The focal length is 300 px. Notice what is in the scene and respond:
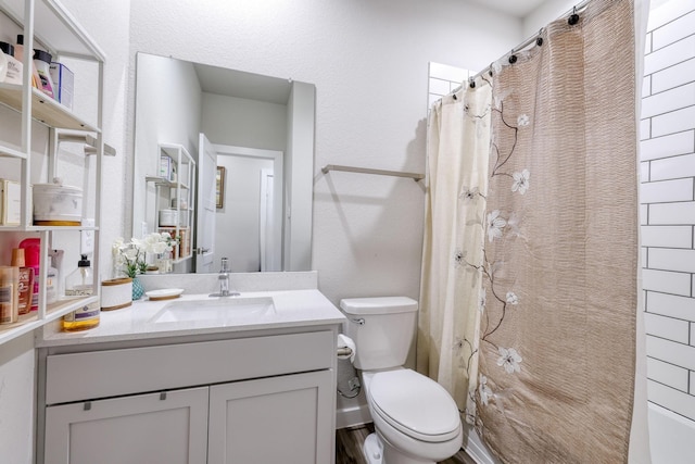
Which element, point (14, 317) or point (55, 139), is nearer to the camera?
point (14, 317)

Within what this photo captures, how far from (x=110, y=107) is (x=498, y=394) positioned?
1990mm

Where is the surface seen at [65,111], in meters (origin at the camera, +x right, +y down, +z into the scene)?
(-0.75, -0.32, 0.81)

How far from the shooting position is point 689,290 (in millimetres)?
1302

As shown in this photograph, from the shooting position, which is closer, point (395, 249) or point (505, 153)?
point (505, 153)

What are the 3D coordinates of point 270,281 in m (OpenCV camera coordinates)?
(-0.40, 0.26, 1.59)

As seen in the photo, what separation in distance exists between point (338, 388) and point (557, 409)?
1.07 meters

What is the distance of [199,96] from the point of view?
59.7 inches

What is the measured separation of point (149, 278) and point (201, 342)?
630 millimetres

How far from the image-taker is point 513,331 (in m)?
1.20

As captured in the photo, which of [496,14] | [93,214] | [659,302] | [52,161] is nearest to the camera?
[52,161]

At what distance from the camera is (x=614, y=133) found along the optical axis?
0.89 metres

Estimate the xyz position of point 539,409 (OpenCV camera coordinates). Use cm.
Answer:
(69, 64, 109)

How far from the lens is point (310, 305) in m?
1.31

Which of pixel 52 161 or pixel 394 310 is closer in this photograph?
pixel 52 161

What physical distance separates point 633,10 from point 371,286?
149cm

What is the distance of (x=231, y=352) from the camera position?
1030 millimetres

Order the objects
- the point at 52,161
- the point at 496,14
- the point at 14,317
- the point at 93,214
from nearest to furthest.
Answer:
the point at 14,317
the point at 52,161
the point at 93,214
the point at 496,14

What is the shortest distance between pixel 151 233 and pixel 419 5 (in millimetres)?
2014

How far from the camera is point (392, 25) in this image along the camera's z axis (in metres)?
1.83

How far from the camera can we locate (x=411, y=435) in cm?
111

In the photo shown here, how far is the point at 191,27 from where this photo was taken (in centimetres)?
148

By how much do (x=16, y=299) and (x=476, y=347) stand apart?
1.63 metres
